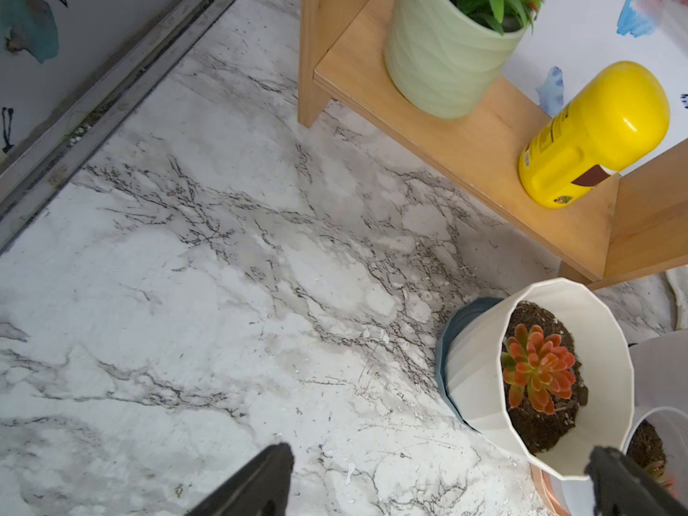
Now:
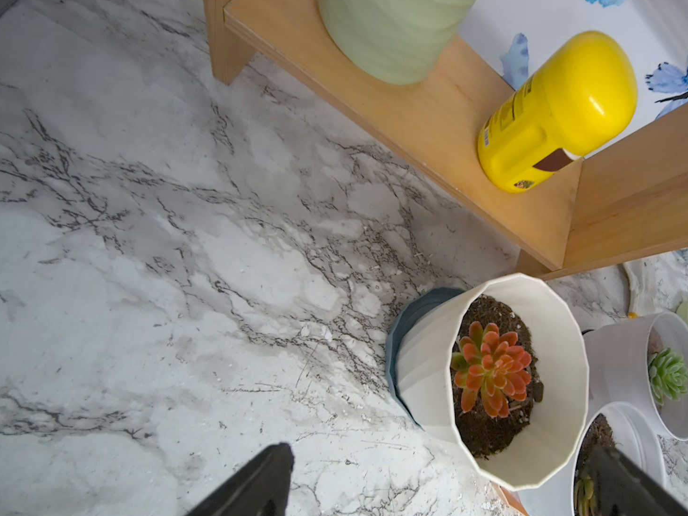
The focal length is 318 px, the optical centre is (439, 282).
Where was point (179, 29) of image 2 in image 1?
[274, 87]
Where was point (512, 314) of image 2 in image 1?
[555, 320]
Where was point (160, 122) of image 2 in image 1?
[258, 160]
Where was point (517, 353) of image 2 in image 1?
[561, 353]
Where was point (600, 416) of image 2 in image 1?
[648, 424]
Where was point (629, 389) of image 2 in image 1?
[678, 399]
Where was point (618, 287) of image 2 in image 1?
[663, 303]
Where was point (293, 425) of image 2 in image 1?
[355, 416]
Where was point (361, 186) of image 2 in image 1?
[413, 207]
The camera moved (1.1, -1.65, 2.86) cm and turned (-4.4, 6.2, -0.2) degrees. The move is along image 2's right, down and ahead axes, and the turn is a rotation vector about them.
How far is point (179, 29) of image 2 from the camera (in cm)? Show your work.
In image 1: (274, 87)
Lens distortion: small, but non-square pixels can throw off triangulation
Depth ≈ 25.7 cm
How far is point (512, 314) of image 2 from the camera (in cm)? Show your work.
In image 1: (555, 320)
Lens distortion: small
Without the rotation = (555, 320) rotated by (4.4, -6.2, 0.2) degrees = (517, 295)
Disparity in y = 295 − 314 = -19 px
Pixels from centre = 295 − 282 = 13 px
Depth = (focal length × move down − pixels from centre × move ahead) / disparity = (318 × (-1.65) − 13 × 2.86) / (-19) = (-524.7 − 37.18) / (-19) = -561.88 / (-19) = 29.6 cm
